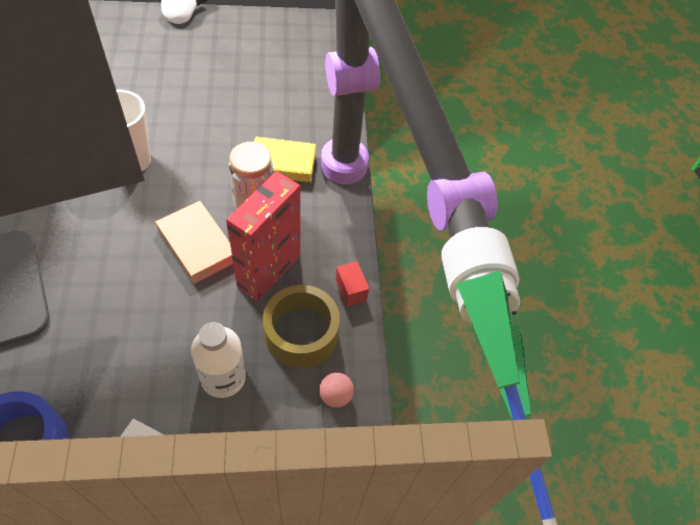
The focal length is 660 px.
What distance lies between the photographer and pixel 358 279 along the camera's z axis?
90.2 cm

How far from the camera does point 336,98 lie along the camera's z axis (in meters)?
0.907

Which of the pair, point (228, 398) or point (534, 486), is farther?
point (228, 398)

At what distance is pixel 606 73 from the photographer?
89.14 inches

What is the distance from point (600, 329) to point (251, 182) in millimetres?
1182

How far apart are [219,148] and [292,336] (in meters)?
0.350

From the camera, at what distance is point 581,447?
1.553 m

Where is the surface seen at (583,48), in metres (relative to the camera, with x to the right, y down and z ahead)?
(0.838, -0.767, 2.326)

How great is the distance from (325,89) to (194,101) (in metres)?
0.221

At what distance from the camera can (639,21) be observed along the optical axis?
2432 mm

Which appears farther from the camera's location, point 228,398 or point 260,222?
point 228,398

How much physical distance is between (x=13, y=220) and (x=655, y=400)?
4.838 ft

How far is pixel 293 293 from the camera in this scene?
868 millimetres

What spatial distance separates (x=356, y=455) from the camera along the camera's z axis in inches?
13.09

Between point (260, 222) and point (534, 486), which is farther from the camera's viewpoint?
point (260, 222)

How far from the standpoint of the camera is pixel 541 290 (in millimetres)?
1778

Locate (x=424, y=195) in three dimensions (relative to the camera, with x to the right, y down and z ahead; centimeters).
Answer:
(21.9, -19.7, 192.4)

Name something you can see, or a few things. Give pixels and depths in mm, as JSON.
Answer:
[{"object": "jar", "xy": [249, 170], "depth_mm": 890}, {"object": "box", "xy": [266, 234], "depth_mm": 811}, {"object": "block", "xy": [352, 283], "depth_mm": 897}, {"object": "bottle", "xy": [219, 360], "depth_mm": 758}]
